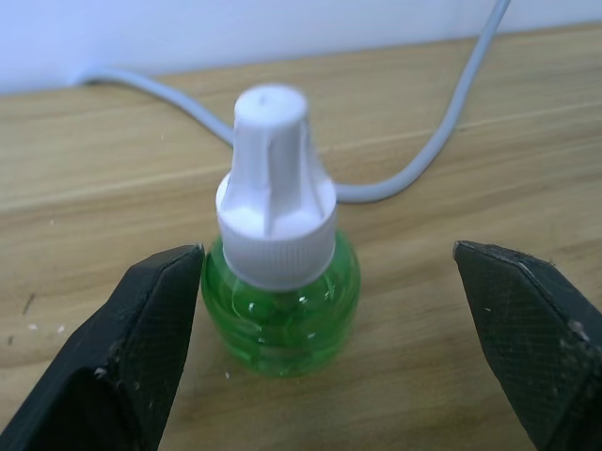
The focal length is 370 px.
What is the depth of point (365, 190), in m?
0.150
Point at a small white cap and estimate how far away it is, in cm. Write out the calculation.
Location: (277, 196)
Edges: (272, 84), (278, 290)
Apparent span = sqrt((278 - 272)**2 + (290 - 84)**2) = 206 px
True span ~ 4.3 cm
Distance from the camera = focal length * true span / apparent span = 370 * 4.3 / 206 = 7.7 cm
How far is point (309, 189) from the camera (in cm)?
7.2
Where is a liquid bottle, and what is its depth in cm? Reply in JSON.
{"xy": [280, 281], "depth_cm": 8.2}
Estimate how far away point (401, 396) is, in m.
0.100
